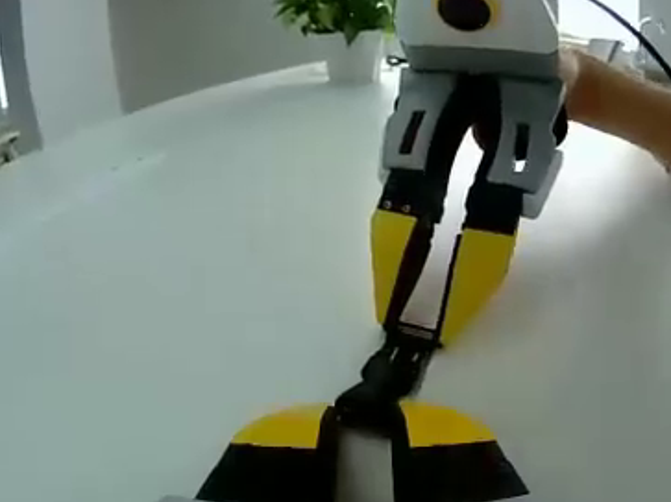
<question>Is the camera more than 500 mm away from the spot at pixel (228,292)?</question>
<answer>No.</answer>
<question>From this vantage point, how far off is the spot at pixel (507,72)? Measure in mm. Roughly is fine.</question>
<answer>166 mm.</answer>
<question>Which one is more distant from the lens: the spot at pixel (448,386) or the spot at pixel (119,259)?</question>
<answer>The spot at pixel (119,259).</answer>
